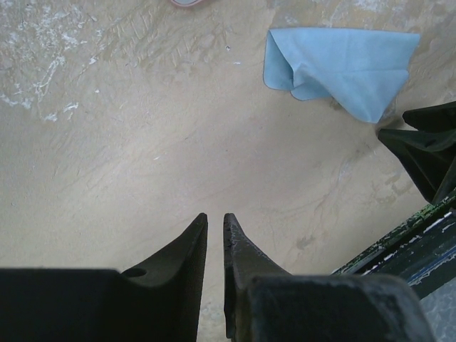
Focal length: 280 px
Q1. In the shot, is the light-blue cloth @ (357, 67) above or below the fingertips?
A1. Above.

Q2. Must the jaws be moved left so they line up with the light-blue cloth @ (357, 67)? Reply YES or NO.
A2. NO.

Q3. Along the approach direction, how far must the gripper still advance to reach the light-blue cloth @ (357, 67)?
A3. About 5.9 in.

